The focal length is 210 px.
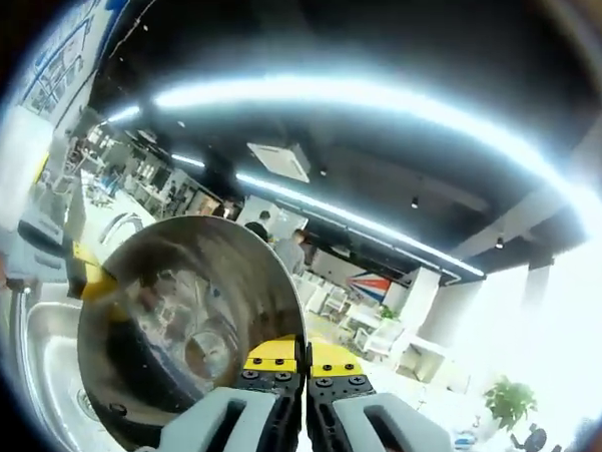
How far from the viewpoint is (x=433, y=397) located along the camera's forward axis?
2.496ft

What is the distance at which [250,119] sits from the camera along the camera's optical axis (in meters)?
3.028

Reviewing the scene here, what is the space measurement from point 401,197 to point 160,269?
11.533 ft

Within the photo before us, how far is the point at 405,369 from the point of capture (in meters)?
3.382

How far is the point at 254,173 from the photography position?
4851 millimetres

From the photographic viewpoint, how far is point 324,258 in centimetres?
566.3

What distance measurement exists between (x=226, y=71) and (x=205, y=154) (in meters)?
3.145

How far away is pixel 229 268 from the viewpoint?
147 millimetres

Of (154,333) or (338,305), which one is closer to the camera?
(154,333)

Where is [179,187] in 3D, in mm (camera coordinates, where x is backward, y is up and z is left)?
(-4943, 1042, 3232)

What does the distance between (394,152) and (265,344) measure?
9.096 ft

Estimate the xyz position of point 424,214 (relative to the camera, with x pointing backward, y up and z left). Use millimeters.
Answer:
(-3226, 211, -2120)

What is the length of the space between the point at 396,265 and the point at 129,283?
617.5 cm

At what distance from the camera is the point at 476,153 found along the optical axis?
1.610m

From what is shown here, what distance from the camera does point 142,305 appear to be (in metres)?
0.135

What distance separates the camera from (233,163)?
481.5 centimetres

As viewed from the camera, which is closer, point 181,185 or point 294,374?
point 294,374

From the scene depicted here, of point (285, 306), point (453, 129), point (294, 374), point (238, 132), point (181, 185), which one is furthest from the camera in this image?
point (181, 185)

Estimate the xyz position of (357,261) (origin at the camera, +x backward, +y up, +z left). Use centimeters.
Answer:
(-561.2, -95.5, -153.3)

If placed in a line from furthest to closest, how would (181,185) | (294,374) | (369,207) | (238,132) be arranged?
1. (181,185)
2. (369,207)
3. (238,132)
4. (294,374)

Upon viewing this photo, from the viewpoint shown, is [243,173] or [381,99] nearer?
[381,99]

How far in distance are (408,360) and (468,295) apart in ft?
7.177

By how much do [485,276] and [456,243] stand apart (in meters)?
1.527
